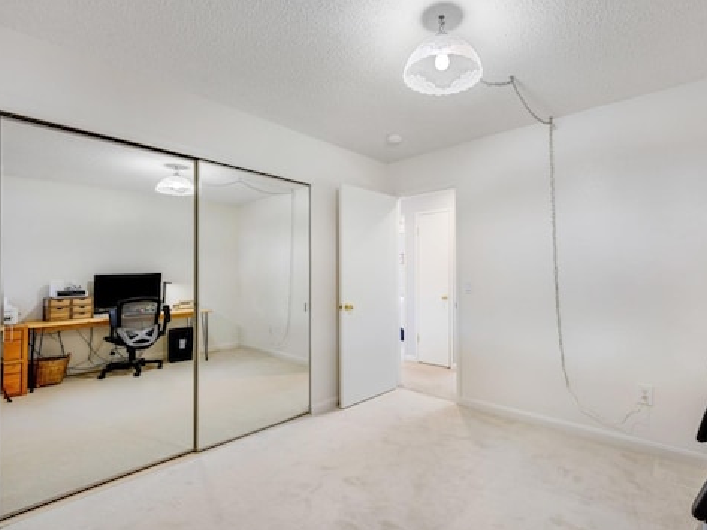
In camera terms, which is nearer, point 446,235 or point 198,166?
point 198,166

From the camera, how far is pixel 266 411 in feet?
10.3

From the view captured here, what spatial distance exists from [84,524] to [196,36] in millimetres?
2549

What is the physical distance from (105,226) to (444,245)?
138 inches

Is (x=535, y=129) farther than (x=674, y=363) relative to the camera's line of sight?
Yes

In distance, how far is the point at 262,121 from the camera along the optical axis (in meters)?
3.06

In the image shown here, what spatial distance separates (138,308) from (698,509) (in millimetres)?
3049

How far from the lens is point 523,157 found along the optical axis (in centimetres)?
294

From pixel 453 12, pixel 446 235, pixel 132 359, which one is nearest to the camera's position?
pixel 453 12

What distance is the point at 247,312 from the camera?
312cm

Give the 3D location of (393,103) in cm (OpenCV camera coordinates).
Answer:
(32, -118, 268)

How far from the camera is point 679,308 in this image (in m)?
2.17

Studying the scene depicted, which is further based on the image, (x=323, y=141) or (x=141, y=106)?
(x=323, y=141)

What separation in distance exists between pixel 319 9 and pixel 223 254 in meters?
1.81

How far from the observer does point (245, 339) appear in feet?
10.3

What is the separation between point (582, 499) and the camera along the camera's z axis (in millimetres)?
1846

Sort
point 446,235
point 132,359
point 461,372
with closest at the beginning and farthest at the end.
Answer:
point 132,359, point 461,372, point 446,235

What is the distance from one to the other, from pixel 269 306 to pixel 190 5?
2119 mm

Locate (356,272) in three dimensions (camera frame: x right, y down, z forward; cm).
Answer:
(6, 8, 355)

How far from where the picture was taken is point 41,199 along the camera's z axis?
87.9 inches

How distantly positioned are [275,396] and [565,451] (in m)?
2.31

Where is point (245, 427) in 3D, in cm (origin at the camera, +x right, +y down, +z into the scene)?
(-81, 128, 297)

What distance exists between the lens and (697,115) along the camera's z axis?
2114mm
